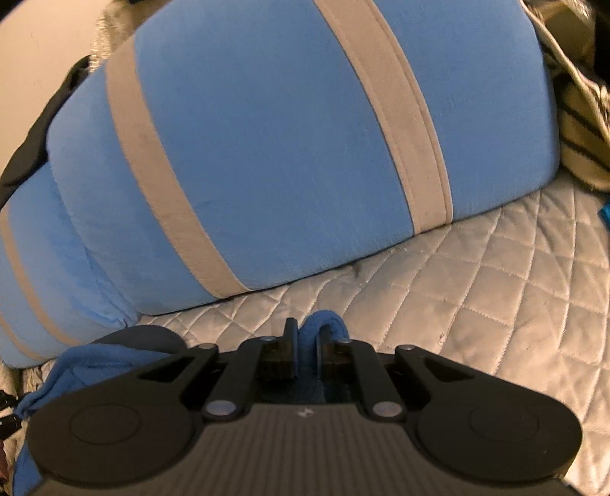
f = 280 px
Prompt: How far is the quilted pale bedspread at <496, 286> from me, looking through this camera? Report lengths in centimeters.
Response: It's roughly 18.4 cm from the lens.

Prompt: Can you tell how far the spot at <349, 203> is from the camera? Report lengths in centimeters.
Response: Close to 23.4 cm.

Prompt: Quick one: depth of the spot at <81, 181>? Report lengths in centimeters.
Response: Depth: 24.2 cm.

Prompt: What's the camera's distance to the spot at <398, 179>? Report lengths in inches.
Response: 8.6 in from the camera.

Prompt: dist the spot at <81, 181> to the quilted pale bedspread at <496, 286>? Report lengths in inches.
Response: Just about 16.6 in.

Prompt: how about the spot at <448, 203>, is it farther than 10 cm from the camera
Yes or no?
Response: yes

